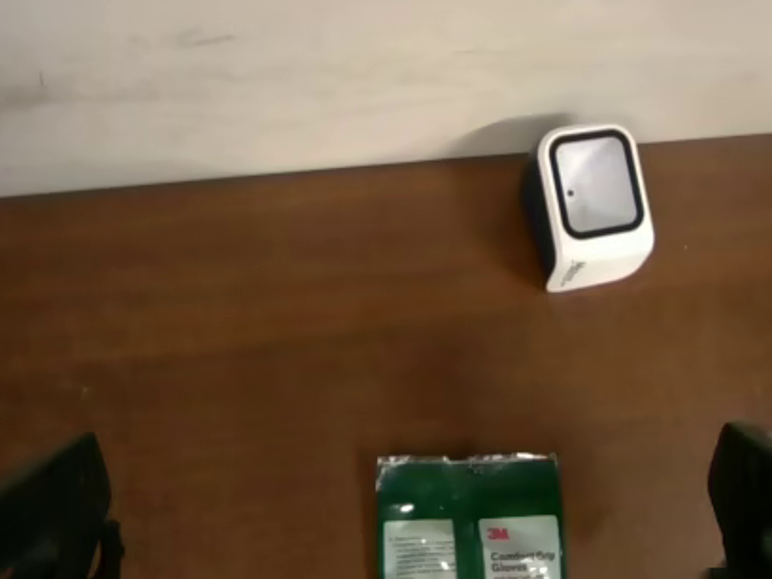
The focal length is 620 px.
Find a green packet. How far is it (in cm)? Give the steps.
Location: (469, 510)
Opposite edges: (379, 522), (562, 517)
Apparent size = √((562 - 379)² + (522 - 517)²) = 183 px
Actual size ≈ 13.8 cm
Distance from the camera = focal length × actual size / apparent size = 620 × 13.8 / 183 = 46.8 cm
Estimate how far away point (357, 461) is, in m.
0.464
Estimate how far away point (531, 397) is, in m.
0.501
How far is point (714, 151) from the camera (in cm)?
62.6
